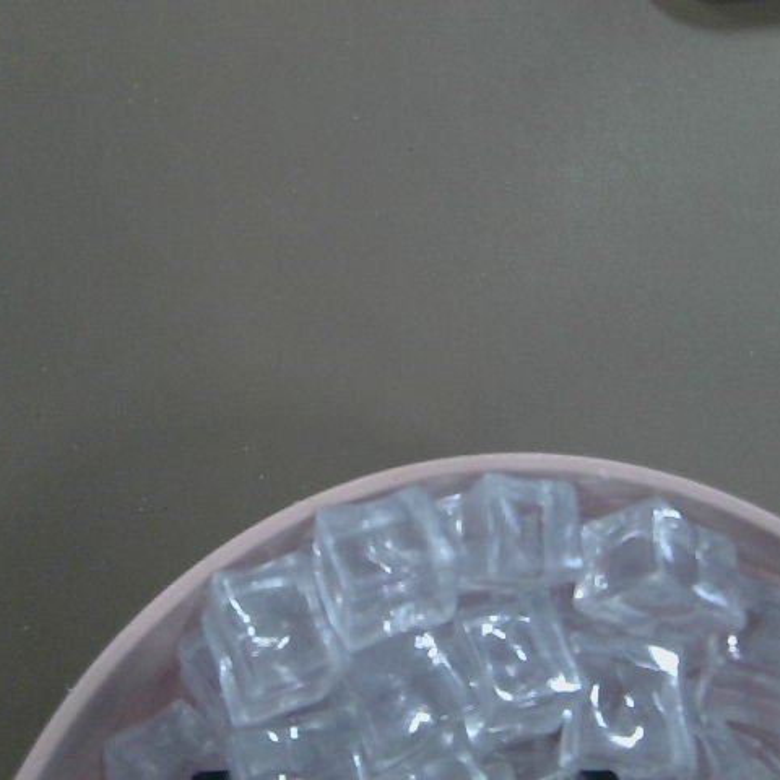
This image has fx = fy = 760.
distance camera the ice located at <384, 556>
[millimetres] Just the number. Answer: 143
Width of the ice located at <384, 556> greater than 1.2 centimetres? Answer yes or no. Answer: yes
